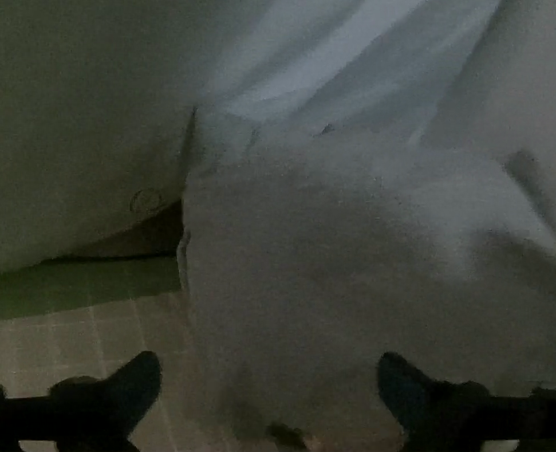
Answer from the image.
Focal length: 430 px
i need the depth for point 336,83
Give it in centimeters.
36.9 cm
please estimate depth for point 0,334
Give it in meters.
0.282 m
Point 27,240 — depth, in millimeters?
327 mm
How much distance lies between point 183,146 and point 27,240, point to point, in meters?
0.161 m
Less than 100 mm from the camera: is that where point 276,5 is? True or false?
False
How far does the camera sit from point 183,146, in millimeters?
342 mm
